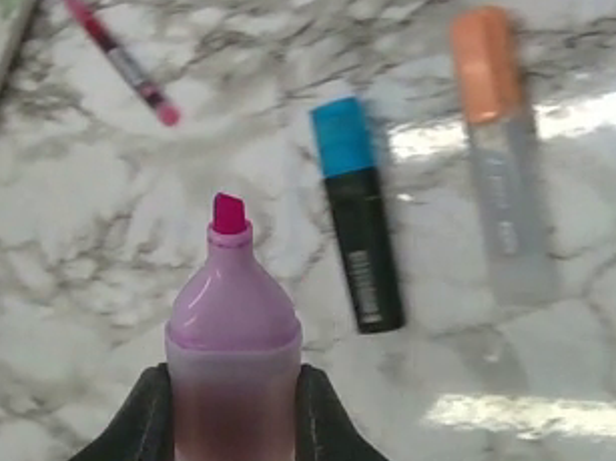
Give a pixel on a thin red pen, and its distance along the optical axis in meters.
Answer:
[123,61], 0.447 meters

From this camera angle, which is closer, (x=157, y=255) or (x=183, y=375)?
(x=183, y=375)

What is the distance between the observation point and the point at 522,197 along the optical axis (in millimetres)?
313

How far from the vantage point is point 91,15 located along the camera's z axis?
1.523ft

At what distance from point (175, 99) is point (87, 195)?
9.4 centimetres

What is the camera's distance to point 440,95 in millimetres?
342

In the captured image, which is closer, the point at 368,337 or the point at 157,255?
the point at 368,337

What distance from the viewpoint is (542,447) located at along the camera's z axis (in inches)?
12.76

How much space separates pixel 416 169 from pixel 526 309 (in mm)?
77

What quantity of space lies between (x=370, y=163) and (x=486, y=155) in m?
0.055

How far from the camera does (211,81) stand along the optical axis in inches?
16.38

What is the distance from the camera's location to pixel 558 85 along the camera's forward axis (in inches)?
12.31

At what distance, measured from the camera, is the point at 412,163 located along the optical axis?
0.352 m

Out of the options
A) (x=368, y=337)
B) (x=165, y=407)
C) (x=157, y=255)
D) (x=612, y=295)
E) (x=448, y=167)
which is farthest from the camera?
(x=157, y=255)

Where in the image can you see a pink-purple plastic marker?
[233,327]

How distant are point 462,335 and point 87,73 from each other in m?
0.277

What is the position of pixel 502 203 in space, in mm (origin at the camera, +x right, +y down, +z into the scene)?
(76, -10, 315)

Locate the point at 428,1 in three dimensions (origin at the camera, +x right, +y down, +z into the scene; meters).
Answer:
(0.051, -0.097, 0.342)

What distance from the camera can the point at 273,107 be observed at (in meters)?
0.394
